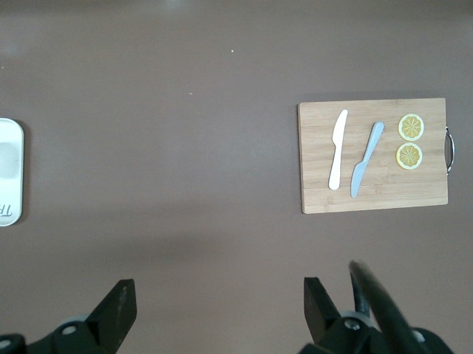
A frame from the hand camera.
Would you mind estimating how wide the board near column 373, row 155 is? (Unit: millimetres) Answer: 240 mm
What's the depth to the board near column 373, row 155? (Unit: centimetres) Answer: 62 cm
